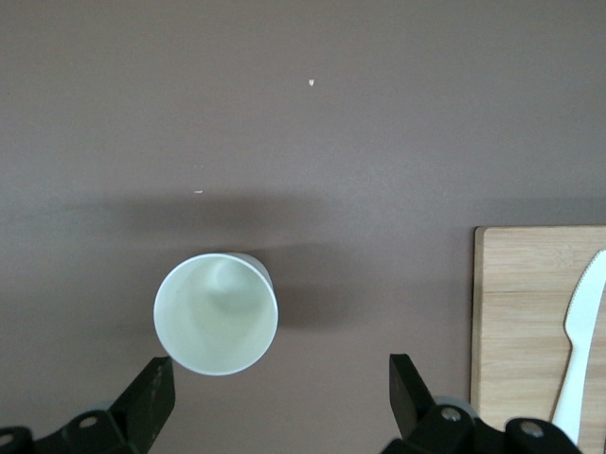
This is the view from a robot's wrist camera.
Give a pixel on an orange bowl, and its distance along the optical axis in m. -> No orange bowl in view, so I can't say.
how far away is pixel (295,137) from the white plastic knife at (580,350)
I need it in m. Reply in plain English. -> The segment joining the white plastic knife at (580,350) and pixel (295,137) has a length of 0.286m.
Guess how far the wooden board is from the lens. I need it in m. Reply in plain English. -> In this image, the depth of the wooden board is roughly 0.292m.
At what distance from the camera does pixel (180,158) appear? I need it in m. Reply in plain English. -> From the viewpoint of this photo, pixel (180,158) is 0.294m away.
Given 0.2m, is pixel (88,317) nearer the camera than that? -> no
